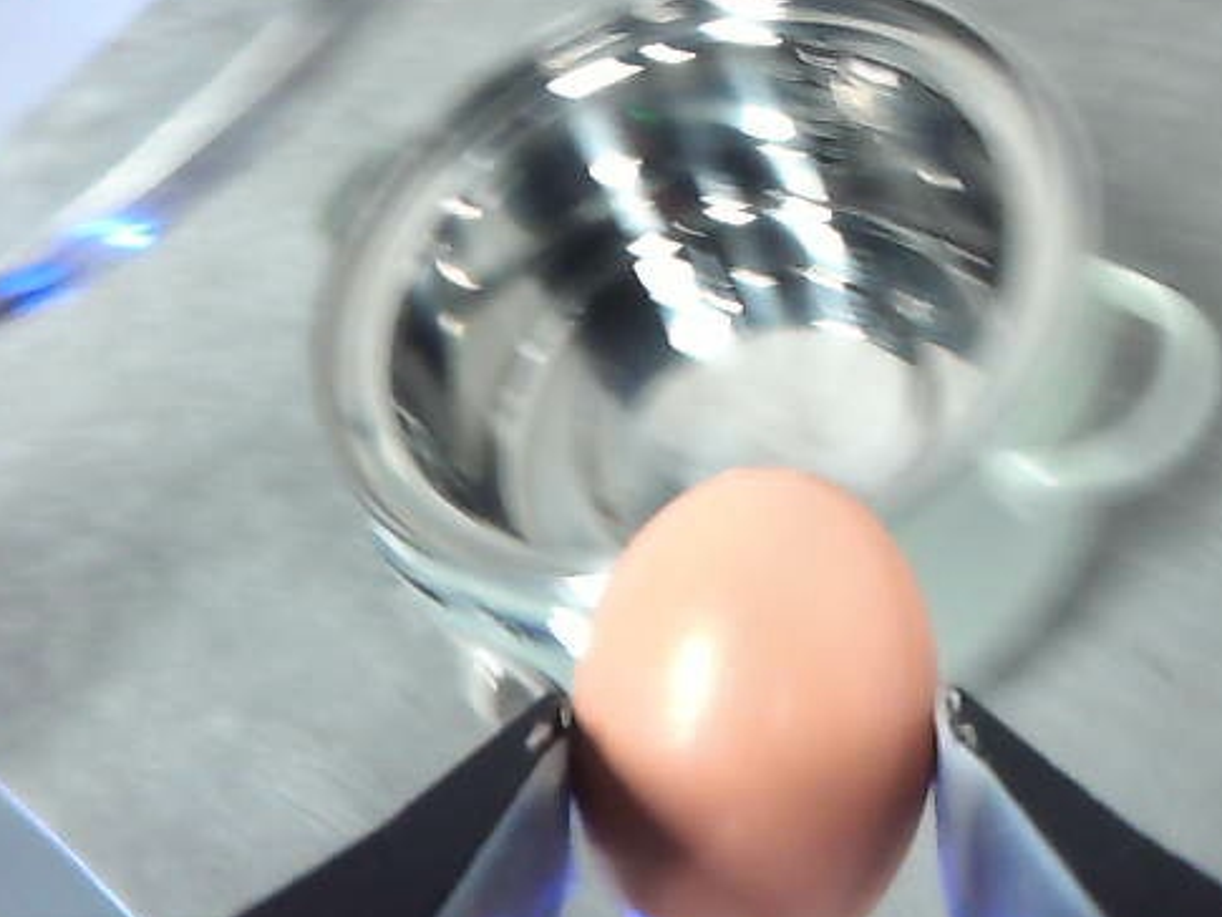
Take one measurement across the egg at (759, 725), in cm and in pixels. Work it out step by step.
Real size ≈ 3.7 cm
Edges: (578, 725), (933, 725)
Size in pixels = 933 - 578 = 355 px
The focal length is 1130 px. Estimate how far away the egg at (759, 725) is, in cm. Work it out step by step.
Distance = focal length × real size / size in pixels = 1130 × 3.7 / 355 = 11.8 cm
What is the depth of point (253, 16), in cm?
74.2
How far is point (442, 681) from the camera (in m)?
0.445
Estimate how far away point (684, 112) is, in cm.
41.8
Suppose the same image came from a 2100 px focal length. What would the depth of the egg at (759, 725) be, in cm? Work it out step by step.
Distance = focal length × real size / size in pixels = 2100 × 3.7 / 355 = 21.9 cm
